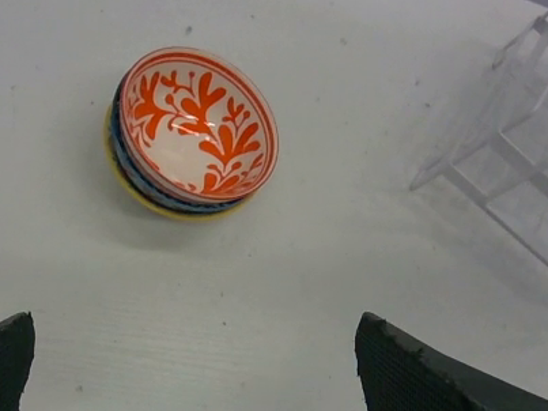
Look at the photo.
how far in front of the tool tip is the red-orange floral bowl at (199, 125), along the approach
Give it in centimeters. Number only.
26.8
If I wanted my jaws lined up with the blue bowl at (147, 189), how far would I slide sideways? Give it in centimeters. Number only. Count right as positive.
-3.8
What's the camera depth reading for the blue bowl at (147, 189)? Give it in centimeters. Number only.
35.5
